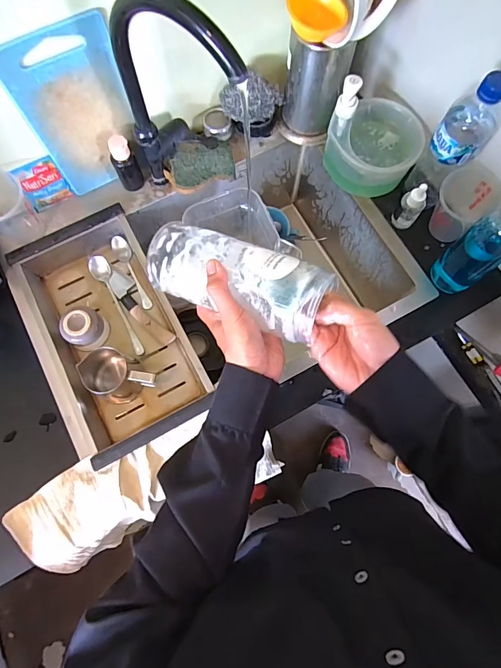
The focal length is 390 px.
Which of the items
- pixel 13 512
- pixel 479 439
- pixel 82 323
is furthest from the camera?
pixel 82 323

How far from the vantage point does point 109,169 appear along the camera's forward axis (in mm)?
658

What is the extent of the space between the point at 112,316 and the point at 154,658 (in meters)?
0.502

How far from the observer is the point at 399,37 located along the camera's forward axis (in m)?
0.585

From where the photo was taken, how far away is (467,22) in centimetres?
48.7

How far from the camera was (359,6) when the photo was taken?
0.463 m

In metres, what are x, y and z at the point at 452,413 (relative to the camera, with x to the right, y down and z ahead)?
(0.186, 0.074, 0.359)

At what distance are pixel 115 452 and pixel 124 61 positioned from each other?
0.503m

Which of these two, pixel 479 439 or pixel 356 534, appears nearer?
pixel 479 439

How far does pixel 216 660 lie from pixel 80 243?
61.7 cm

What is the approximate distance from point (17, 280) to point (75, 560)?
17.18 inches

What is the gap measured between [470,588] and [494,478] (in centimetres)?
8.8

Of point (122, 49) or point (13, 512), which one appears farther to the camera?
point (13, 512)

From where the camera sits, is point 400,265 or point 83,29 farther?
point 400,265

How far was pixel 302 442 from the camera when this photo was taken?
4.629ft

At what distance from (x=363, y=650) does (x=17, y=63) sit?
674 mm

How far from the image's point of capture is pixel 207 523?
13.97 inches

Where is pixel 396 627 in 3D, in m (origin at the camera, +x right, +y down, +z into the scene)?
(0.102, 0.205, 0.271)

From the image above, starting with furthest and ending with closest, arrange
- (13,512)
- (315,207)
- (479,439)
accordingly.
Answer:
1. (315,207)
2. (13,512)
3. (479,439)

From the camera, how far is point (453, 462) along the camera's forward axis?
1.123 ft

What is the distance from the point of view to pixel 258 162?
0.729 m

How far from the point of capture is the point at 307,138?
70.6 cm

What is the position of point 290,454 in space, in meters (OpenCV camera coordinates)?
(0.146, 0.437, 1.413)
